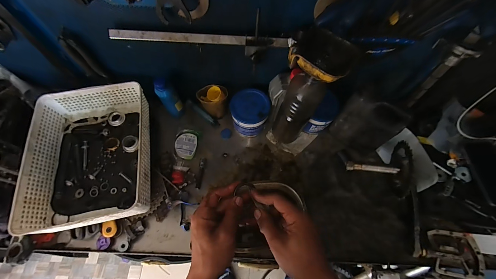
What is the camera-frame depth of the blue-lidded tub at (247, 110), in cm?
61.0
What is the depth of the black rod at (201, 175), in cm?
59.3
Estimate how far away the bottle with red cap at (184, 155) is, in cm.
58.8
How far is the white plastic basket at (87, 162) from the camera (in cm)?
52.6
